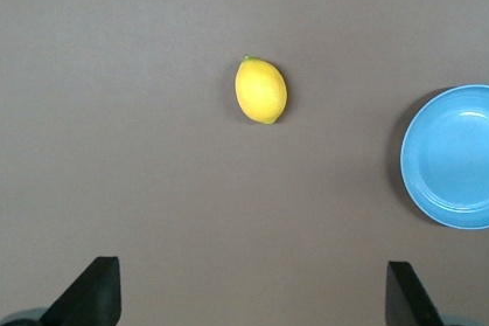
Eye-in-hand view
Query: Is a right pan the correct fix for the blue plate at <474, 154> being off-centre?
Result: Yes.
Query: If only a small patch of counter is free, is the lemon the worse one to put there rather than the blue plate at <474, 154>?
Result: No.
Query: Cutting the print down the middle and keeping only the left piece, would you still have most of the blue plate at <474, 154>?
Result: No.
